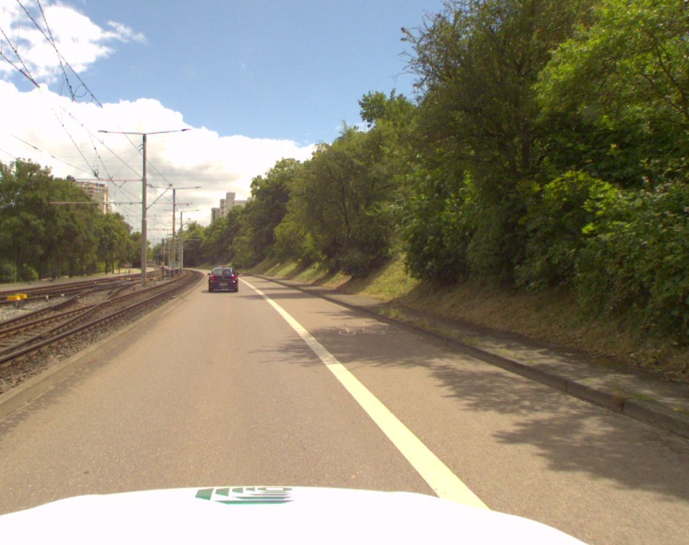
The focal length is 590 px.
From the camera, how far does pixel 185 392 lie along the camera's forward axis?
22.9 feet

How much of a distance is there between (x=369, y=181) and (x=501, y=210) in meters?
17.1

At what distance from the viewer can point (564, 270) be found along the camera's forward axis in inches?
495

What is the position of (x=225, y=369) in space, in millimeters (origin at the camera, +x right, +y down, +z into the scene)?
(-1814, 1414, 8619)

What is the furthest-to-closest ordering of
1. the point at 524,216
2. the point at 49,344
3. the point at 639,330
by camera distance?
1. the point at 524,216
2. the point at 49,344
3. the point at 639,330

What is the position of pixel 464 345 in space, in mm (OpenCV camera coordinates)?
(1919, 1230, 10773)

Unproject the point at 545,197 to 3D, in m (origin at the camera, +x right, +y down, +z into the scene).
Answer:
(3.58, -1.40, 11.95)

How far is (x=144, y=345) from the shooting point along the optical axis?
11.1 m

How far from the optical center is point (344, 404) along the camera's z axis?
6.67m

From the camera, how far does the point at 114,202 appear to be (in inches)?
1549

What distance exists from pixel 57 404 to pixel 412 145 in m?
11.0

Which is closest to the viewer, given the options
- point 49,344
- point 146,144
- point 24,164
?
point 49,344

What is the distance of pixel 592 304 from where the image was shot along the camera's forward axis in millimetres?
11321

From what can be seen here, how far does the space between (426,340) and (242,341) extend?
3.62 m

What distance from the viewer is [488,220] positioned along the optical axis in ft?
47.5

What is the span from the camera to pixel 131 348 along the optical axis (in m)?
10.5

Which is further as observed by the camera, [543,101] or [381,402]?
[543,101]

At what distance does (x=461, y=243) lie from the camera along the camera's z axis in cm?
1662

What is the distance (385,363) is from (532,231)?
640cm

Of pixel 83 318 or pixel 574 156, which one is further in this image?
pixel 83 318

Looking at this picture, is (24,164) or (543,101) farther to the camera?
(24,164)

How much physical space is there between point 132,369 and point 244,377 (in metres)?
1.78

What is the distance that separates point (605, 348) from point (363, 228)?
1991 centimetres
